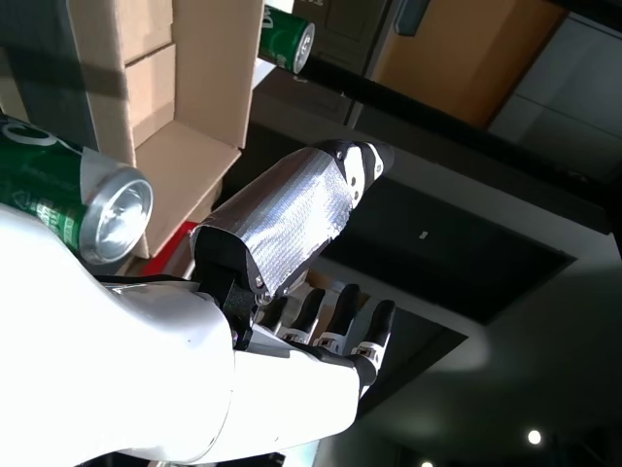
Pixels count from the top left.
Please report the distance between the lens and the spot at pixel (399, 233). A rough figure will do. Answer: The spot at pixel (399, 233) sits about 284 cm away.
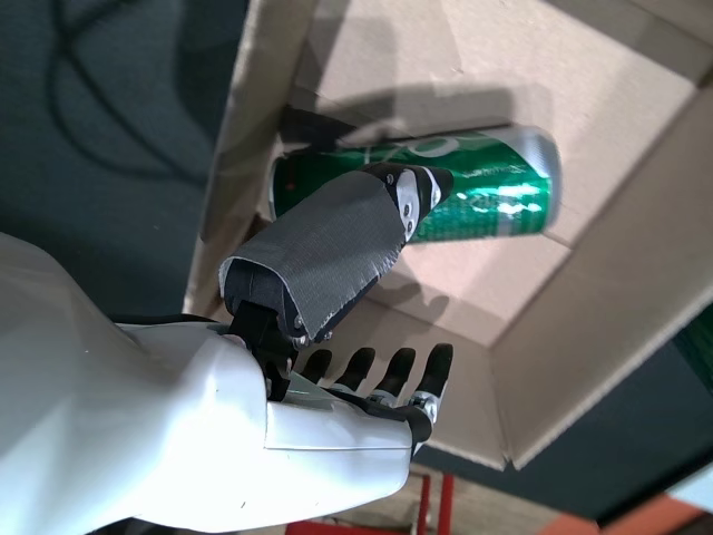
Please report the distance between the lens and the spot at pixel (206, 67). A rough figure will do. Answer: The spot at pixel (206, 67) sits about 22 cm away.
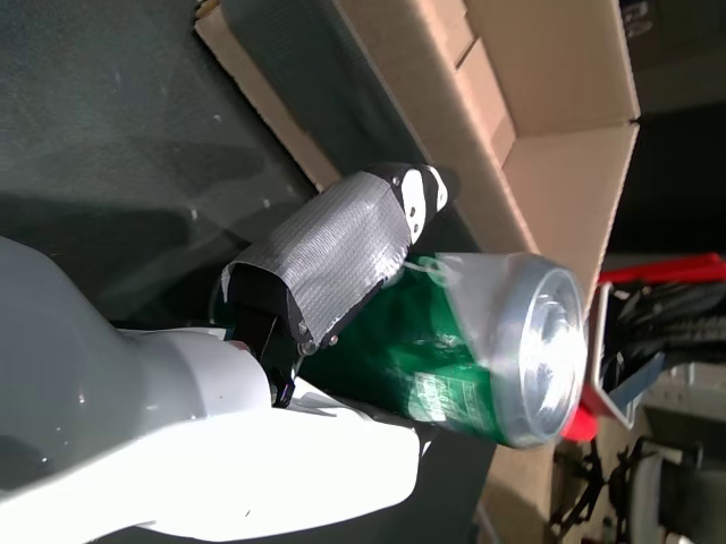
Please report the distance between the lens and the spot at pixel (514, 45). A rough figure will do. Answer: The spot at pixel (514, 45) sits about 32 cm away.
